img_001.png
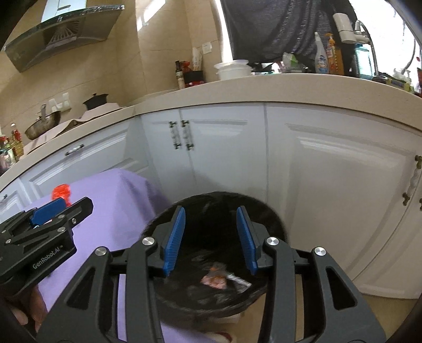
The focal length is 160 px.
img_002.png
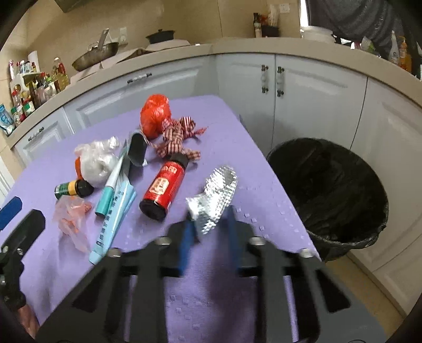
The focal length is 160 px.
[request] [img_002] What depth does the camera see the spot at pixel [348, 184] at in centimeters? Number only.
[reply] 28.4
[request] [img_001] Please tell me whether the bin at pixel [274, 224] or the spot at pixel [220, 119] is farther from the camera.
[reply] spot at pixel [220, 119]
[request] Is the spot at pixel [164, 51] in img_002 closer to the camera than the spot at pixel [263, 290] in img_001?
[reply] No
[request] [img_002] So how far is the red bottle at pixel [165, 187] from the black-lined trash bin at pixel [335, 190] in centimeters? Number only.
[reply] 39.5
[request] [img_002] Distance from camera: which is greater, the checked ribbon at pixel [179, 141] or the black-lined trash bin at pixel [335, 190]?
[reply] black-lined trash bin
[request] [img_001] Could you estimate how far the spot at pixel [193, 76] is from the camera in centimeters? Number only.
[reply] 97.1
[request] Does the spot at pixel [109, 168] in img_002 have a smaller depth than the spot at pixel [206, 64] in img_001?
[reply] Yes
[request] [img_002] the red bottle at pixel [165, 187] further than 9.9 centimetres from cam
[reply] Yes
